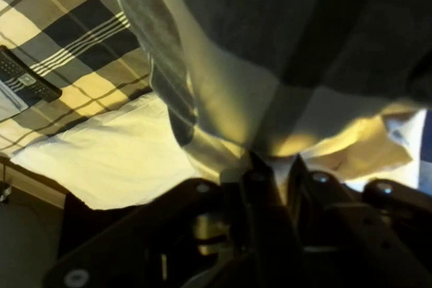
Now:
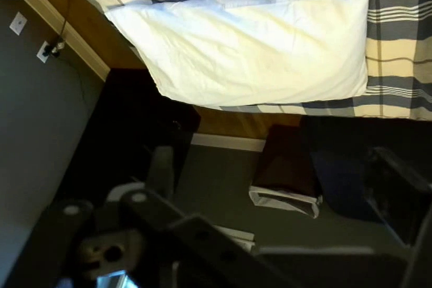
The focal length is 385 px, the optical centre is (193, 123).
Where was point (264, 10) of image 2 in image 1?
[133, 115]
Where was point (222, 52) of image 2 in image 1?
[119, 158]
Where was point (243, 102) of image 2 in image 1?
[163, 190]
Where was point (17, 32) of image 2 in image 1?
out of view
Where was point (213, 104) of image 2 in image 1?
[142, 200]
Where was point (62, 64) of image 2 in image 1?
[14, 207]
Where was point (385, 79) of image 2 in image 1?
hidden
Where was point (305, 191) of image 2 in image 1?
hidden
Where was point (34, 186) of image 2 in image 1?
out of view
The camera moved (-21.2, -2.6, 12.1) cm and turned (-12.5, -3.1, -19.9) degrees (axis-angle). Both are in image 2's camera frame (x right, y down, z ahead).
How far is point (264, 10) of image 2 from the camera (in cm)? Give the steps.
Match in image 1: (133, 115)
Lens distortion: small
Corrected for the turn = (133, 115) rotated by (12.5, 3.1, 19.9) degrees = (173, 14)
Shift in x = 173 - 264 = -91 px
Pixels from centre = 173 - 193 = -20 px
Depth = (focal length · move right - pixels from centre · move ahead) / shift = (385 · (-21.2) - (-20) · 12.1) / (-91) = (-8162 - (-242)) / (-91) = -7920 / (-91) = 87.0 cm
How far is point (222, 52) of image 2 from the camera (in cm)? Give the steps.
Match in image 1: (119, 158)
Lens distortion: small
Corrected for the turn = (119, 158) rotated by (12.5, 3.1, 19.9) degrees = (146, 52)
Shift in x = 146 - 222 = -76 px
Pixels from centre = 146 - 193 = -47 px
Depth = (focal length · move right - pixels from centre · move ahead) / shift = (385 · (-21.2) - (-47) · 12.1) / (-76) = (-8162 - (-568.7)) / (-76) = -7593.3 / (-76) = 99.9 cm
